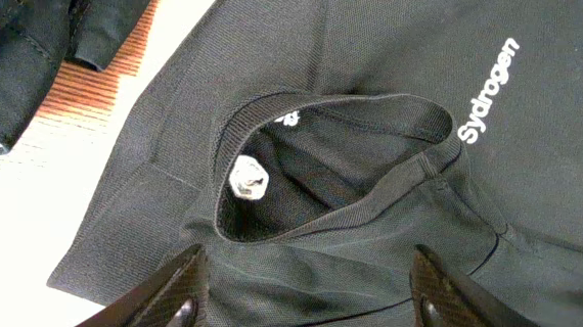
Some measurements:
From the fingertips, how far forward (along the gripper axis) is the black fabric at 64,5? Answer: approximately 7.0 centimetres
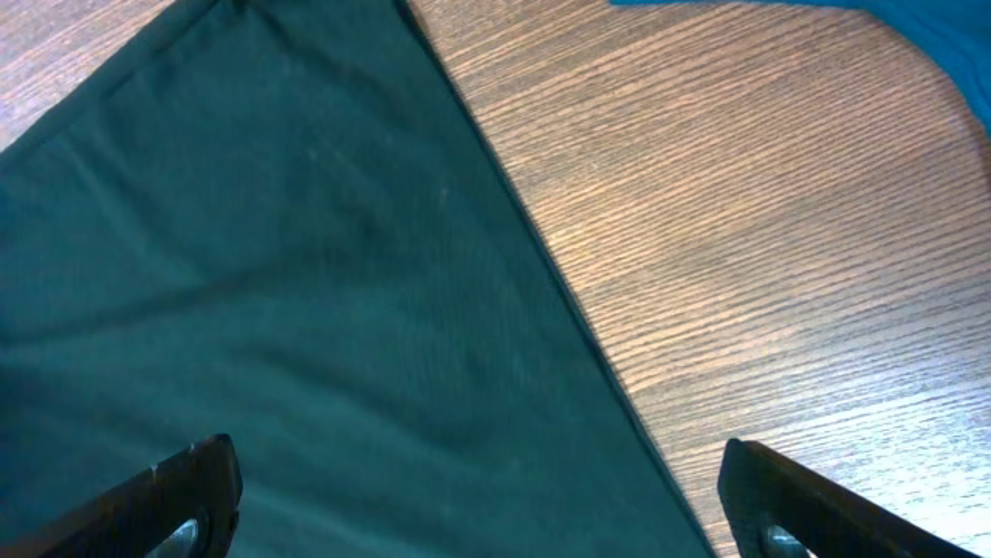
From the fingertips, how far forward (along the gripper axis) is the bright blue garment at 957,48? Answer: approximately 12.8 centimetres
